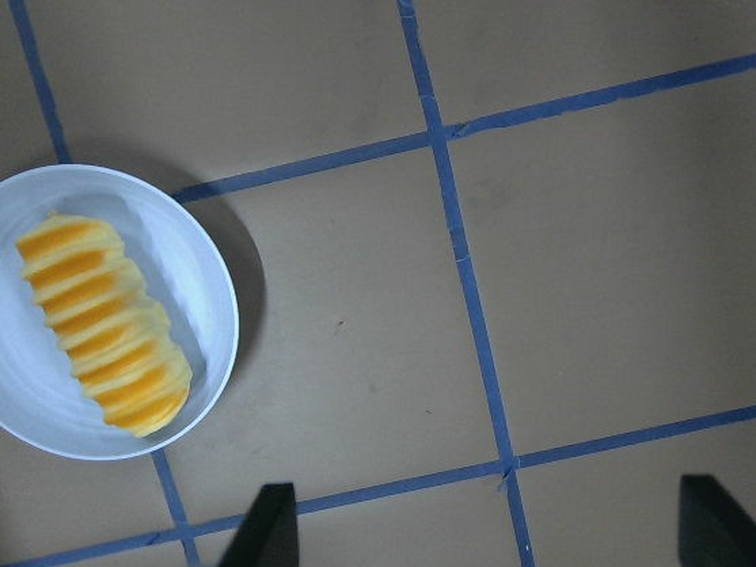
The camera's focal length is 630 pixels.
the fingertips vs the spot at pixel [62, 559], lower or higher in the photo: higher
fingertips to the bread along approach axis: 9.3 inches
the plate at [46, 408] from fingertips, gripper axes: left by 11.3 inches, down by 2.9 inches, forward by 10.8 inches
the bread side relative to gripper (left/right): left
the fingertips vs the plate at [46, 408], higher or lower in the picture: lower
